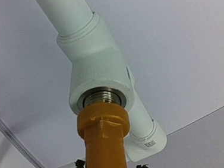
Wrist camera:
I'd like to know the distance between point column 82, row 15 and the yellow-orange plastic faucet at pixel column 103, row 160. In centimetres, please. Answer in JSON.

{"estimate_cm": 8}

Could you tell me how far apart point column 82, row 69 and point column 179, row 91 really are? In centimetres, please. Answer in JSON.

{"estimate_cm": 43}

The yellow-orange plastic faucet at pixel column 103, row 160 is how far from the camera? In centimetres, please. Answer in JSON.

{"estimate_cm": 8}

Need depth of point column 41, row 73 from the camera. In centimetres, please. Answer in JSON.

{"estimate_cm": 48}

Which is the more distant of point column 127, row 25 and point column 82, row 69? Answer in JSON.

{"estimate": "point column 127, row 25"}

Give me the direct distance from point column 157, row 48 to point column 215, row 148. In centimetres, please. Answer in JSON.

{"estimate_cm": 29}

